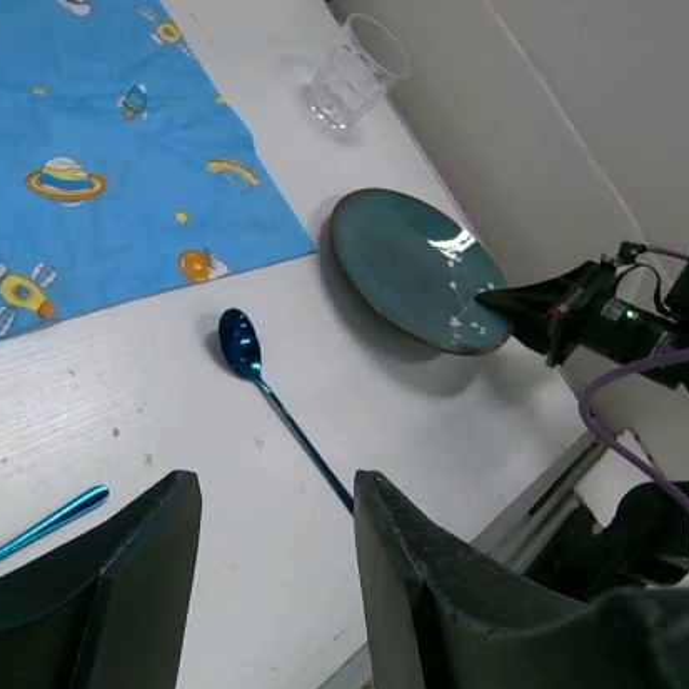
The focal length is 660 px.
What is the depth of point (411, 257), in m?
0.684
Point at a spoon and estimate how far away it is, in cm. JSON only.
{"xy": [239, 342], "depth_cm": 48.2}
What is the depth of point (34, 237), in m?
0.438
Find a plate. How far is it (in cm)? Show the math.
Position in the image: (417, 266)
Edges: (333, 212), (510, 329)
Span in the image = sqrt((510 - 333)^2 + (329 - 212)^2) = 212 px
Real span ≈ 21.3 cm
Distance from the camera = focal length * real span / span in the image = 660 * 21.3 / 212 = 66.3 cm
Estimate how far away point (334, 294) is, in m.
0.605
